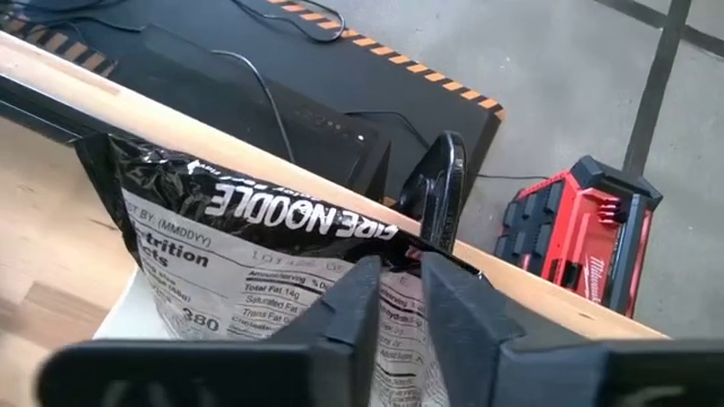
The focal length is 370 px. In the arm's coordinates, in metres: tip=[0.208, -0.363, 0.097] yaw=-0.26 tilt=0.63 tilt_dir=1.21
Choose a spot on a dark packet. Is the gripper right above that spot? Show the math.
Dark packet: pixel (260, 271)
Spot straight below the gripper: (400, 269)
Offset right in the picture ≈ -0.044 m
Offset up in the picture ≈ -0.001 m
Picture right, in the arm's axes = (cos(yaw), sin(yaw)) = (cos(-0.26), sin(-0.26)) = (0.966, -0.257)
Picture up, in the arm's axes = (-sin(yaw), cos(yaw)) = (0.257, 0.966)
Move = offset right * picture right + offset up * picture up = -0.044 * (0.966, -0.257) + (-0.001) * (0.257, 0.966) = (-0.043, 0.010) m
Target = tip + move = (0.208, -0.363) + (-0.043, 0.010) = (0.165, -0.353) m
Length of the move = sqrt((-0.043)^2 + 0.010^2) = 0.044 m
Lined up (within 0.02 m)? 0.044 >= 0.02, so no
